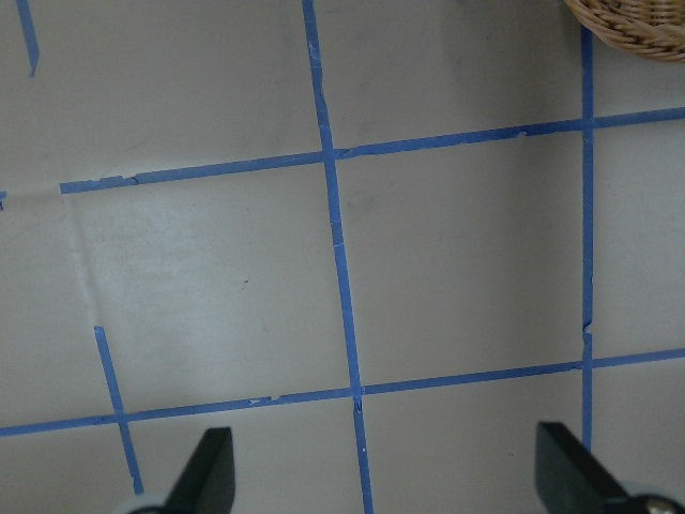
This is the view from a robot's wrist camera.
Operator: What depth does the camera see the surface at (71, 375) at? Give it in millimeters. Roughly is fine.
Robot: 501
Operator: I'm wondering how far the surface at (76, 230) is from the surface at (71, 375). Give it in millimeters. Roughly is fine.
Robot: 151
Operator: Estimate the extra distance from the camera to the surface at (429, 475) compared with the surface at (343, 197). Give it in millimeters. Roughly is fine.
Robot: 74
